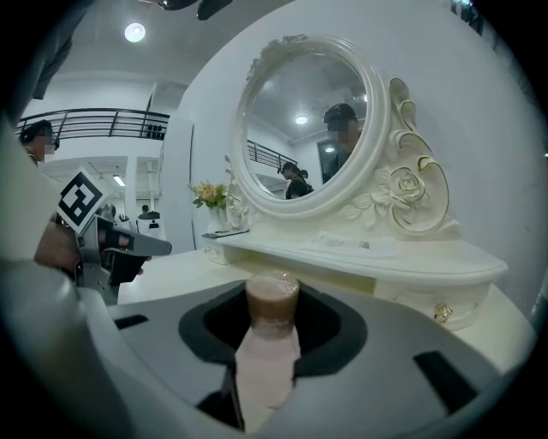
What depth would a depth sensor at the camera report for the small container at 271,319? Answer in a sentence. -> The camera sees the small container at 271,319 at a depth of 7.5 cm.
which one closer to camera, the surface at 207,266 or the surface at 321,230? Answer in a sentence. -> For the surface at 207,266 versus the surface at 321,230, closer to the camera is the surface at 321,230.
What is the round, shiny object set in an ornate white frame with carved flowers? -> A mirror
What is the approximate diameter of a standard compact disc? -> 12 centimetres
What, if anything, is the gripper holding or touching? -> The gripper appears to be holding a small, pinkish-brown cylindrical object with a clear top between its jaws.
How much more remote from the camera is the surface at 254,116 than the surface at 317,237? Answer in a sentence. -> Measured from the camera, the surface at 254,116 sits behind the surface at 317,237 by 16.5 cm.
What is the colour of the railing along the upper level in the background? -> Black
